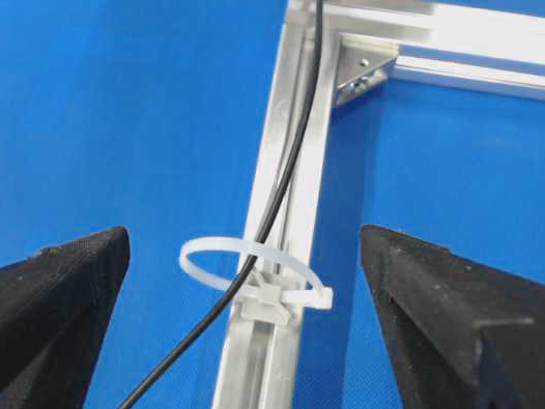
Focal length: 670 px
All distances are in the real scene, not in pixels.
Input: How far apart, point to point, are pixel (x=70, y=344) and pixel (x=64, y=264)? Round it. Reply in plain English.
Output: They're about 2 cm apart.
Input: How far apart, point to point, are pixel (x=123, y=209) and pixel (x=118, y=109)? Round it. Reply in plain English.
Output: Best guess: 6 cm.
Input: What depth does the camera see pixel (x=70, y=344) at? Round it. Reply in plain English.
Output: I'd estimate 13 cm.
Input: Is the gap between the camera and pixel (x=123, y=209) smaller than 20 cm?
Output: No
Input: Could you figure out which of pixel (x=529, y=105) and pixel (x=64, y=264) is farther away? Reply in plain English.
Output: That's pixel (x=529, y=105).
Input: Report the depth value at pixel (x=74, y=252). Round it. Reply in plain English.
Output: 13 cm or so.
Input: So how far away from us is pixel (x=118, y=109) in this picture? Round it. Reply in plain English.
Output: Maybe 34 cm.
